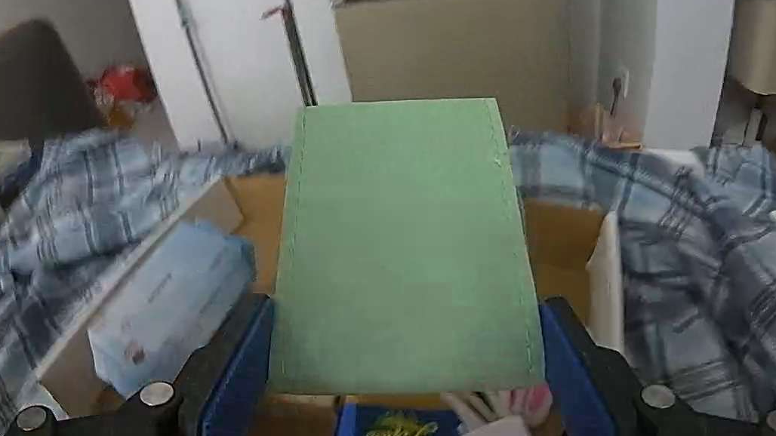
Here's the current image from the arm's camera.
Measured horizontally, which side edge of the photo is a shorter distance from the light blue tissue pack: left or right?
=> Left.
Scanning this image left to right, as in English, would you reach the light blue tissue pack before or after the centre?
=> Before.
